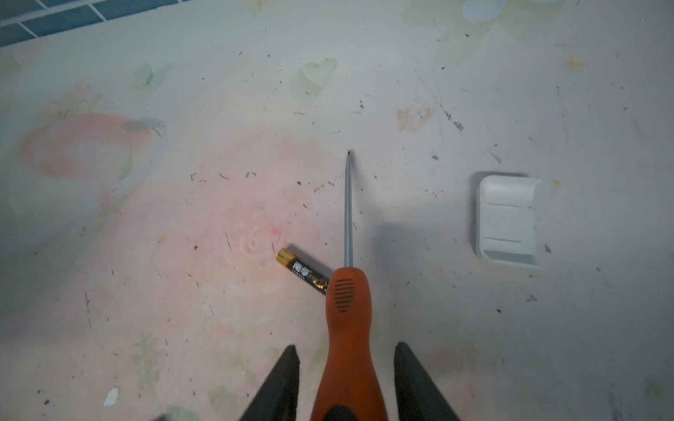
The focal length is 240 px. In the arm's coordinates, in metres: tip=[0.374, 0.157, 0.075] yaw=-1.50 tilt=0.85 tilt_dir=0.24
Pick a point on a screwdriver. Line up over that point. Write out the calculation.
Screwdriver: at (349, 302)
Going straight down, the gripper lands at: (340, 356)
Offset right in the picture: about 0.002 m
Offset up in the picture: about 0.020 m
Picture right, in the arm's axes = (cos(yaw), sin(yaw)) = (cos(-1.50), sin(-1.50)) = (0.071, -0.997)
Picture up, in the arm's axes = (-sin(yaw), cos(yaw)) = (0.997, 0.071)
Move = offset right * picture right + offset up * picture up = 0.002 * (0.071, -0.997) + 0.020 * (0.997, 0.071) = (0.020, -0.001) m
New position = tip + move = (0.374, 0.157) + (0.020, -0.001) = (0.394, 0.156) m
Distance to move = sqrt(0.020^2 + (-0.001)^2) = 0.02002 m
Lined up before the move (within 0.02 m)? 0.02002 >= 0.02, so no
